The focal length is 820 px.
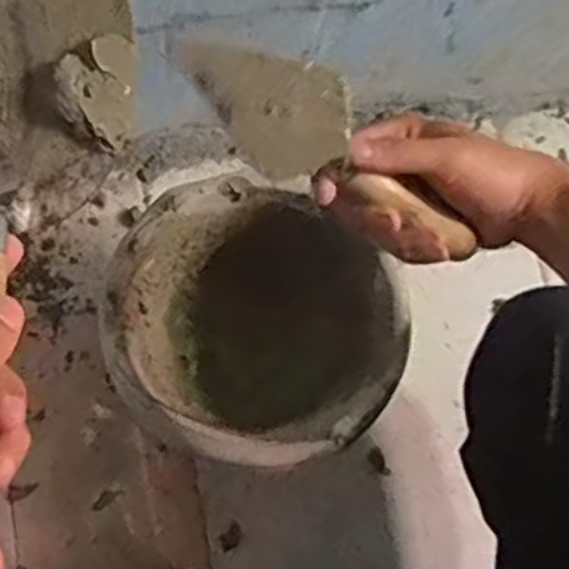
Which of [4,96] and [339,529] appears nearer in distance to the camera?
[4,96]

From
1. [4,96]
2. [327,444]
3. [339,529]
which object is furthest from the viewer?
[339,529]

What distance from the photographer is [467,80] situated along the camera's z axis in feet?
2.990

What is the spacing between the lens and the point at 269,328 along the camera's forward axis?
87.6 cm

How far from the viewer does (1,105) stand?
387 mm

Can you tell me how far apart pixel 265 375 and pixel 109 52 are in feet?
1.784

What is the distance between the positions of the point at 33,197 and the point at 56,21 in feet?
0.301

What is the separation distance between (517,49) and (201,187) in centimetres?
37.1

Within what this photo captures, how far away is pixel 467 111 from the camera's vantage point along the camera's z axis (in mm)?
956

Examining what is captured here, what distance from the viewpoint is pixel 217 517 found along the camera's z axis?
0.827 meters

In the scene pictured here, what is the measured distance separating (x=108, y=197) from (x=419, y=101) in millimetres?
361

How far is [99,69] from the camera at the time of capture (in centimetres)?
38.4

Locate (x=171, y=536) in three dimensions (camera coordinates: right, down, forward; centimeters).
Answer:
(-11.5, 24.9, 81.3)

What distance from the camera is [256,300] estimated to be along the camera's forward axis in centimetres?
87.0

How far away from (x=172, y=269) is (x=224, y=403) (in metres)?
0.169

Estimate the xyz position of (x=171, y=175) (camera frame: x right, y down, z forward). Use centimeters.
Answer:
(-12.8, -12.3, 90.3)

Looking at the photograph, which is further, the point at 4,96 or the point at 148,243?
the point at 148,243

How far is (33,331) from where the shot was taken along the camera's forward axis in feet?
2.737

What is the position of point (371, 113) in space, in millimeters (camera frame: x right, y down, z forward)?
(94, -192, 933)

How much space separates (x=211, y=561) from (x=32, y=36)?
22.98 inches

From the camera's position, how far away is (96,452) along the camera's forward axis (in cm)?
82.2

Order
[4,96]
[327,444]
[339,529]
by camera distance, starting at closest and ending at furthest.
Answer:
1. [4,96]
2. [327,444]
3. [339,529]
